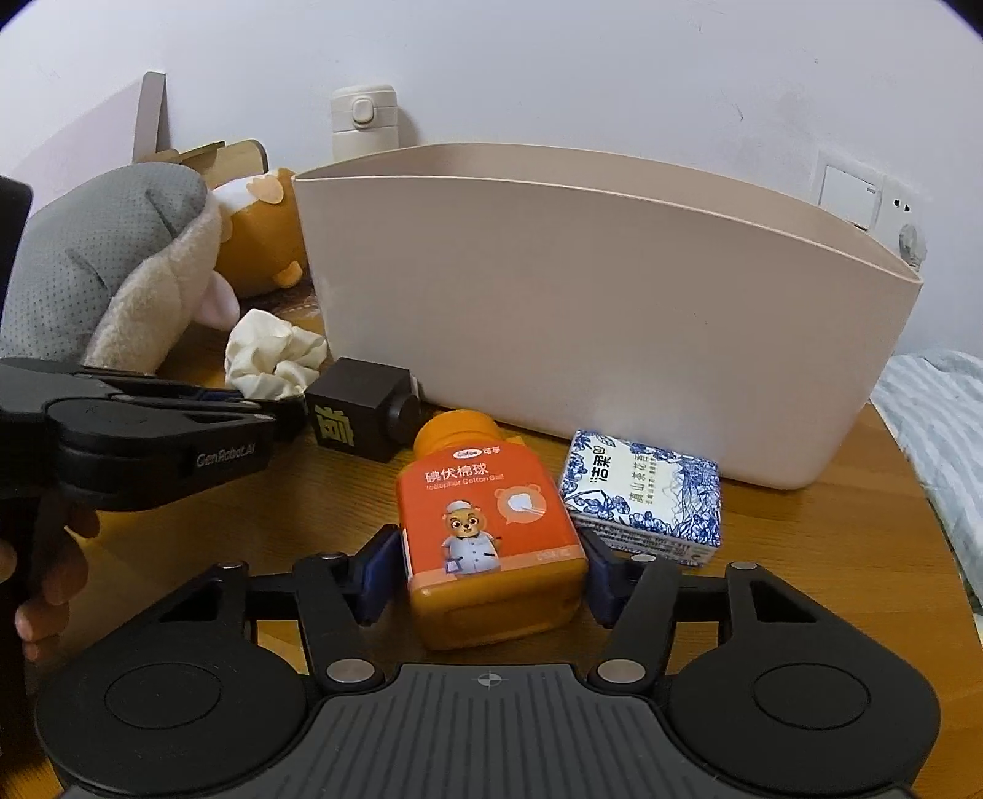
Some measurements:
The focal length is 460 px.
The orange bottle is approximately 4cm in width.
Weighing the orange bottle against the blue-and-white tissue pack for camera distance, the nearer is the orange bottle.
